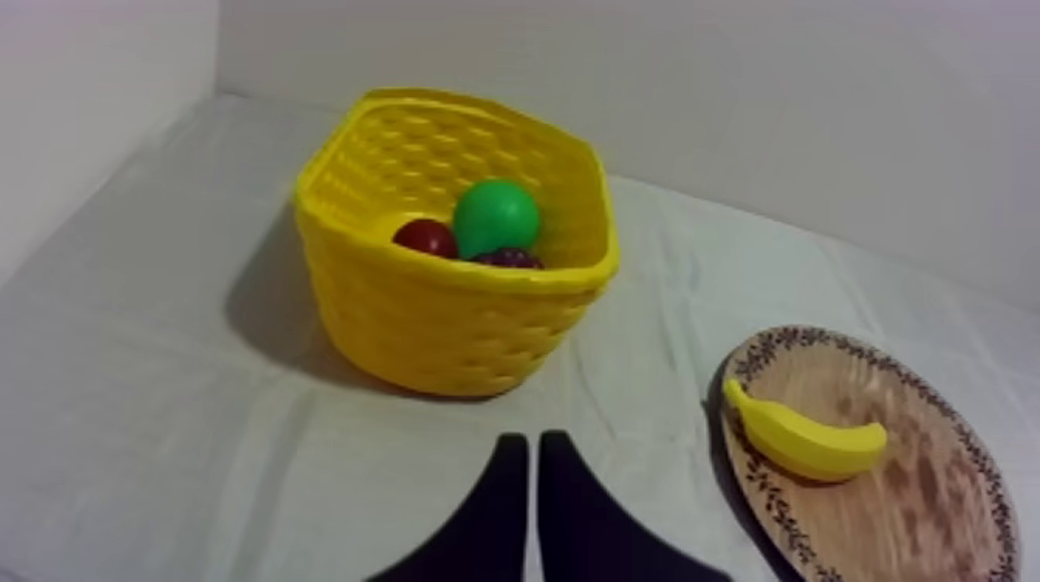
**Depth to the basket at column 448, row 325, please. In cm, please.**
Approximately 30.3cm

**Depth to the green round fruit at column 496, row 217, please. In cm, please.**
Approximately 42.5cm

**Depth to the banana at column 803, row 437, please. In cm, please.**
Approximately 34.8cm

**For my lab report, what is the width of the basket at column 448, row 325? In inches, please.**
Approximately 7.1in

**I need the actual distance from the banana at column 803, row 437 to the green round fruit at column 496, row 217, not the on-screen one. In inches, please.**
Approximately 10.3in

